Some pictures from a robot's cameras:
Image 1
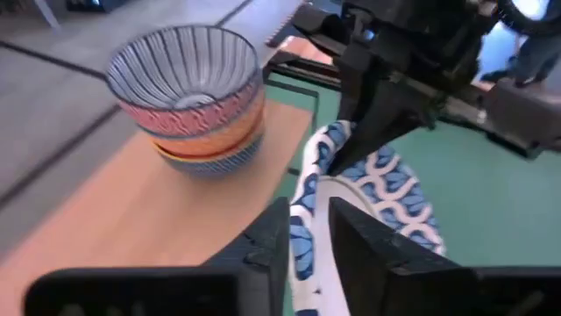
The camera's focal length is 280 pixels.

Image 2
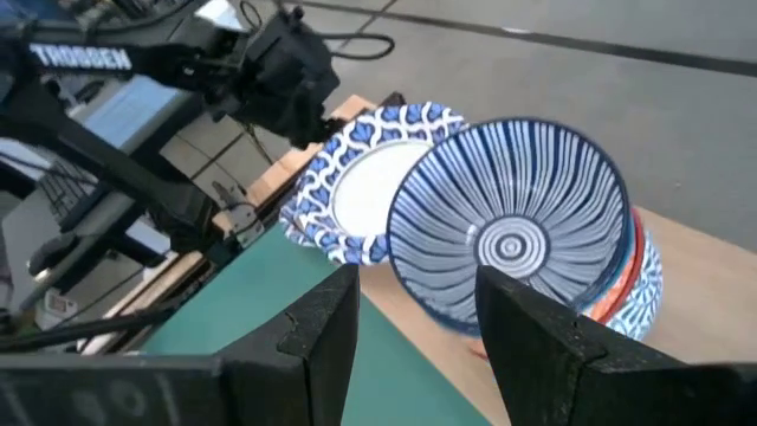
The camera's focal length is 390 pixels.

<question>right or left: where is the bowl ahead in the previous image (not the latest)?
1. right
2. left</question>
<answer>2</answer>
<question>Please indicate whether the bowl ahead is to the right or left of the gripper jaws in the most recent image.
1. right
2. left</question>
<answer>1</answer>
